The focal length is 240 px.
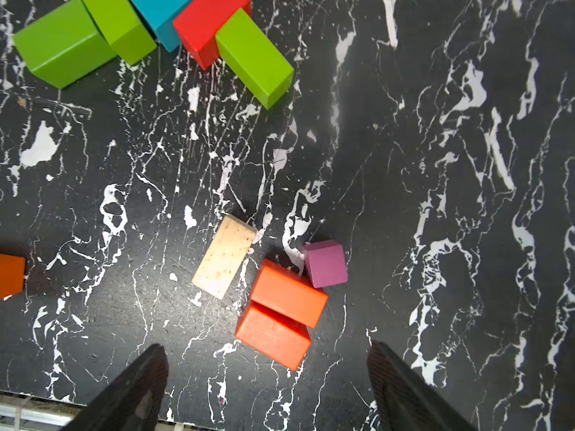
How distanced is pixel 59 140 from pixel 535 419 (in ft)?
1.726

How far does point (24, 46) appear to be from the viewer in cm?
17.2

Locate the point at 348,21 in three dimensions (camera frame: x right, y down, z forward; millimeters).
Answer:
(55, -164, 225)

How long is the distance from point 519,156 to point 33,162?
0.453 meters

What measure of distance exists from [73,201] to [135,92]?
0.109 meters

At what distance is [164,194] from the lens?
0.708 ft

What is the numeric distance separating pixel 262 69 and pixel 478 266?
0.856 ft

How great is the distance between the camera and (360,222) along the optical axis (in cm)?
23.4

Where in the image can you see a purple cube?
(325, 263)

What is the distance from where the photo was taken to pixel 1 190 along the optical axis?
0.661 feet

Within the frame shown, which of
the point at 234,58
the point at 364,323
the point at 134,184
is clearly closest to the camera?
the point at 234,58

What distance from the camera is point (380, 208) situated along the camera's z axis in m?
0.235

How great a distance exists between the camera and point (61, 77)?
19.0 centimetres

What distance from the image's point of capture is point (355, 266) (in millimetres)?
236

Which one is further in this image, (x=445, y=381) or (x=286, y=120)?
(x=445, y=381)

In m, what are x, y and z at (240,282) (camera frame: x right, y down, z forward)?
(-0.046, 0.060, 0.226)

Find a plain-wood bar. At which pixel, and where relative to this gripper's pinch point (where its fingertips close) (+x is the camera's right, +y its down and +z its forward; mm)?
(224, 256), offset (-51, -21, 100)

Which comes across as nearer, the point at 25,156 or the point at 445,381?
the point at 25,156

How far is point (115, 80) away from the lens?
0.207 m
